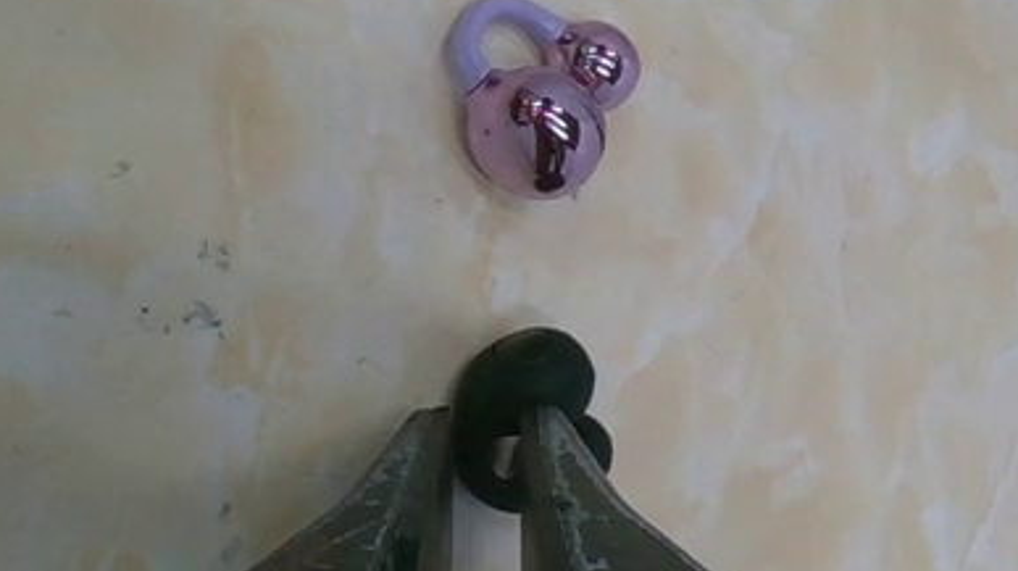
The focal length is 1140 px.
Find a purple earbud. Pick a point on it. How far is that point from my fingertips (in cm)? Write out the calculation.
Where the fingertips would meet: at (483, 441), depth ≈ 14.9 cm
Purple earbud: at (540, 106), depth ≈ 14.5 cm
Forward = object depth - fingertip depth = 14.5 - 14.9 = -0.4 cm
Right of the fingertips ≈ 0.7 cm
Down from the fingertips ≈ -4.3 cm
Straight-line distance = √(forward² + right² + down²) = √((-0.4)² + 0.7² + (-4.3)²) = 4.4 cm
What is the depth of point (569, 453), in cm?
12.6
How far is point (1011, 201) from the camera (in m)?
0.264
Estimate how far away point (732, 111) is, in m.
0.193
